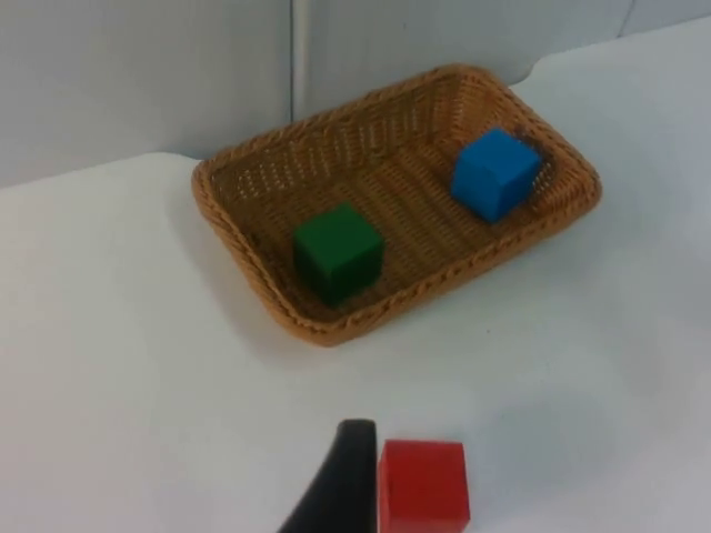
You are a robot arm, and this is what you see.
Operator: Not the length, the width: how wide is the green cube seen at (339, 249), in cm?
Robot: approximately 6.8 cm
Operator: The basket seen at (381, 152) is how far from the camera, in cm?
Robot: approximately 61.7 cm
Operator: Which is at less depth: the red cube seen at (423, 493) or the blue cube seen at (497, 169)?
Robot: the red cube
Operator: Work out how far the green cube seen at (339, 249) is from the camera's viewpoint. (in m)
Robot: approximately 0.492 m
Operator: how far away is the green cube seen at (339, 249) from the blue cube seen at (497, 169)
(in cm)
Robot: approximately 15.5 cm
